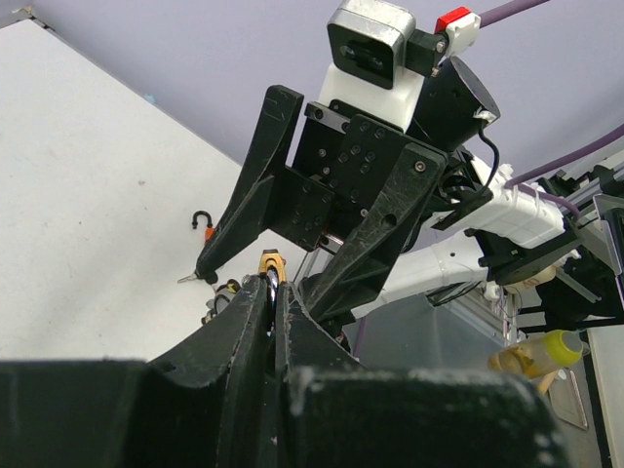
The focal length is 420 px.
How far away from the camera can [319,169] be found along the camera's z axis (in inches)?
10.80

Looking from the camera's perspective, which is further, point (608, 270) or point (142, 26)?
point (608, 270)

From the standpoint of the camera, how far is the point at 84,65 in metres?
0.787

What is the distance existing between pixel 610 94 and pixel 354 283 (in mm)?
648

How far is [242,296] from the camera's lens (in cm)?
12.0

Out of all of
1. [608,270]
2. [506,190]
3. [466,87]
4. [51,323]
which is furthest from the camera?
[608,270]

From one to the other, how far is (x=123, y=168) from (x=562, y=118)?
2.424 feet

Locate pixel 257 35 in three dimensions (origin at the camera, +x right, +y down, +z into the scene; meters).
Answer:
(-0.095, -0.344, 0.729)

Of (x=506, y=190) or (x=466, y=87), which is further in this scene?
(x=506, y=190)

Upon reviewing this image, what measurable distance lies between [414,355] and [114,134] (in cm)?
69.7

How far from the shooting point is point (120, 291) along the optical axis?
59.3cm

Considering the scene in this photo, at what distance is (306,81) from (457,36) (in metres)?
0.555

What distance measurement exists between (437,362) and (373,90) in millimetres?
720

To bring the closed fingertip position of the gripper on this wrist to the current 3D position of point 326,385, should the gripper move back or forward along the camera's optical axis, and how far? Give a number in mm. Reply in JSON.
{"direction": "back", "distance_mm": 116}

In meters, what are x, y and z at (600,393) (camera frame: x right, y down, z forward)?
(1.573, 0.873, 2.369)

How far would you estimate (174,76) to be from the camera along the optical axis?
0.828 meters

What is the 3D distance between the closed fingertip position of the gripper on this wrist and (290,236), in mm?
146

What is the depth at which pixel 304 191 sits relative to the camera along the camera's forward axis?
0.901 ft

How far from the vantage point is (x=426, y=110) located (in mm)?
293

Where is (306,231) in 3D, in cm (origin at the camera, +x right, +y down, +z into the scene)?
(-0.4, -0.2, 28.6)

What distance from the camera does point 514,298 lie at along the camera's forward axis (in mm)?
1127

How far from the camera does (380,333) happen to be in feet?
2.657

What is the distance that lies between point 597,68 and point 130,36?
805 mm

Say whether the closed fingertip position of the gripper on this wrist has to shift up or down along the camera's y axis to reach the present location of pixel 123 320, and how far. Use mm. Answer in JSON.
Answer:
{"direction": "down", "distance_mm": 102}

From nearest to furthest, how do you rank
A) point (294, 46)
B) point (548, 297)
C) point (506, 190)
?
1. point (506, 190)
2. point (294, 46)
3. point (548, 297)

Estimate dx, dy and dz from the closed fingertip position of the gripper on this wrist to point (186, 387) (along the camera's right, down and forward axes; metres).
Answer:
(0.002, -0.004, -0.108)
